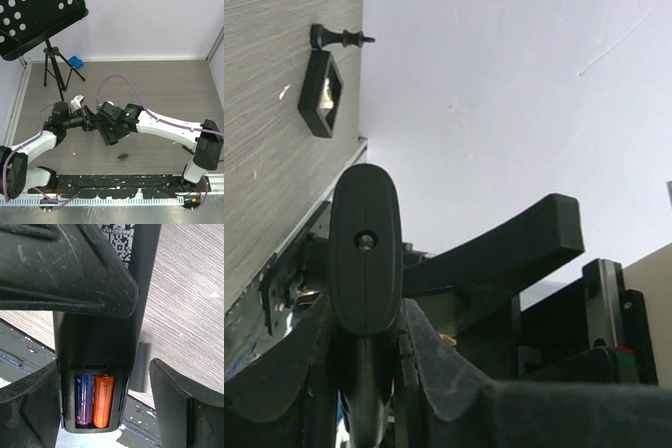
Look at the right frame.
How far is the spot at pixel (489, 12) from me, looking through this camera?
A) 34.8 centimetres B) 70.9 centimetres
B
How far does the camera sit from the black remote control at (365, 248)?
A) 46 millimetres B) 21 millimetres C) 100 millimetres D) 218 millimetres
C
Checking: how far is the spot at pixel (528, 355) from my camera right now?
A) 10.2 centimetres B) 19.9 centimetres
B
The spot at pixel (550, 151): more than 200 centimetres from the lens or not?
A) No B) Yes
A
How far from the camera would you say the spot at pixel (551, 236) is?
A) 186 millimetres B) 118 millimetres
A
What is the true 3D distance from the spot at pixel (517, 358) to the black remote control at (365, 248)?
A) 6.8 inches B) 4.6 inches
B
